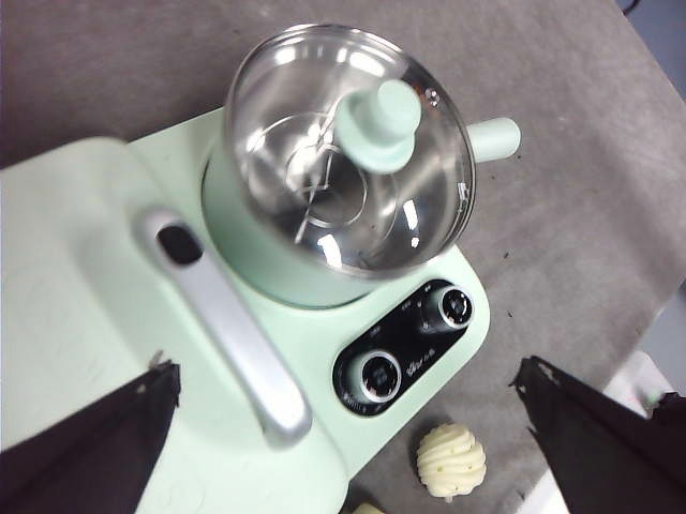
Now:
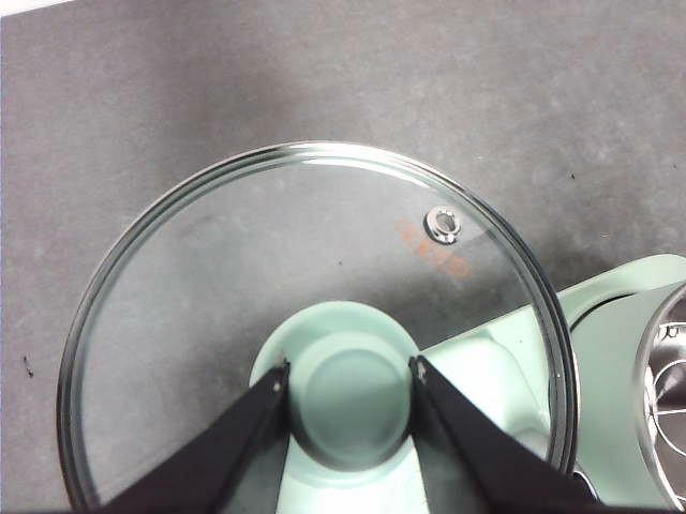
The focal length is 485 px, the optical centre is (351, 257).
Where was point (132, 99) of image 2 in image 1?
out of view
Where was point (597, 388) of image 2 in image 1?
[219, 164]
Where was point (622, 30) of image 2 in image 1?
out of view
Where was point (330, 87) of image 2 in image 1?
out of view
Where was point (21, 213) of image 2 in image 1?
out of view
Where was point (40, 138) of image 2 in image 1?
out of view
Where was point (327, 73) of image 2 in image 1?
out of view
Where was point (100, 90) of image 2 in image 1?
out of view
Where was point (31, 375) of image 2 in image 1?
out of view
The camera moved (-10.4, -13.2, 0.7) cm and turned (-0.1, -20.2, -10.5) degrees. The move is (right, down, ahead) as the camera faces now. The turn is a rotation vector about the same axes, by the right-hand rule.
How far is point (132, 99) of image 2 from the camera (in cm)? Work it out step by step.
In image 1: out of view, so can't triangulate
Depth ≈ 39.7 cm
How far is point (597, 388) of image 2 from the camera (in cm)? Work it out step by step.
In image 1: (219, 164)
Lens distortion: small
Without the rotation = (219, 164) rotated by (0.1, 20.2, 10.5) degrees = (411, 159)
Parallax in y = 159 − 388 = -229 px
Pixels from centre = 159 − 257 = -98 px
Depth = (focal length × move down − pixels from centre × move ahead) / parallax = (485 × (-13.2) − (-98) × 0.7) / (-229) = (-6402 − (-68.6)) / (-229) = -6333.4 / (-229) = 27.7 cm
